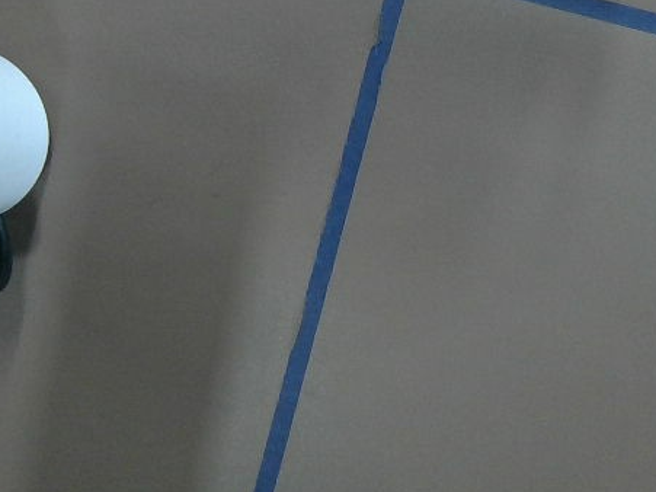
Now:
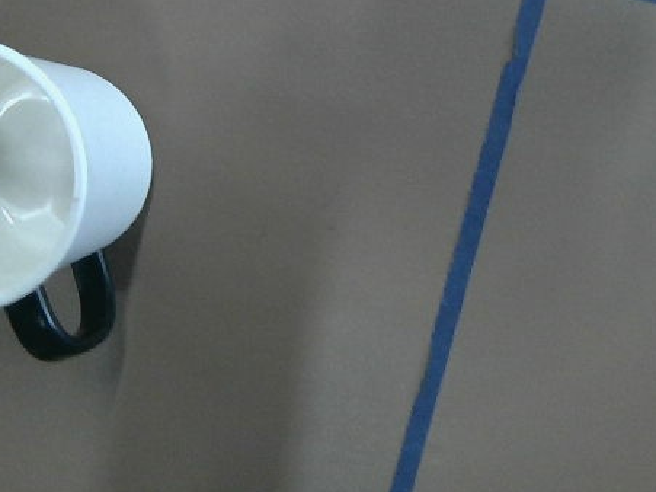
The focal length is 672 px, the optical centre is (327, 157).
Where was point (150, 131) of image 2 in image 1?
[48, 106]
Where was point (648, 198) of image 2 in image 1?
[496, 168]
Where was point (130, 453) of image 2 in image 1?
[30, 405]
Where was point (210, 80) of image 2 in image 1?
[104, 60]
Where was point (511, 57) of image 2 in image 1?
[376, 41]
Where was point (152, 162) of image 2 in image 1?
[49, 134]
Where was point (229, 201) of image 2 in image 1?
[122, 171]
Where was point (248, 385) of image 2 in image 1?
[139, 339]
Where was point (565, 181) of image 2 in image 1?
[424, 152]
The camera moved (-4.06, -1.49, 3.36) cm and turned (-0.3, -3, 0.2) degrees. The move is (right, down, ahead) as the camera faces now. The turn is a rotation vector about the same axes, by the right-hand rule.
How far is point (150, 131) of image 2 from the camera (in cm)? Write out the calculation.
Match in image 1: (48, 106)
Lens distortion: small
With the camera's turn undone = (48, 106) rotated by (0.3, 3, -0.2) degrees = (88, 104)
Shift in x = 88 - 150 = -62 px
Pixels from centre = 88 - 327 = -239 px
Depth = (focal length * move right - pixels from centre * move ahead) / shift = (672 * (-4.06) - (-239) * 3.36) / (-62) = (-2728.32 - (-803.04)) / (-62) = -1925.28 / (-62) = 31.1 cm
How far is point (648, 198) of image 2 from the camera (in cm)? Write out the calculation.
Match in image 1: (496, 168)
Lens distortion: small
With the camera's turn undone = (496, 168) rotated by (0.3, 3, -0.2) degrees = (534, 164)
Shift in x = 534 - 648 = -114 px
Pixels from centre = 534 - 327 = 207 px
Depth = (focal length * move right - pixels from centre * move ahead) / shift = (672 * (-4.06) - 207 * 3.36) / (-114) = (-2728.32 - 695.52) / (-114) = -3423.84 / (-114) = 30.0 cm
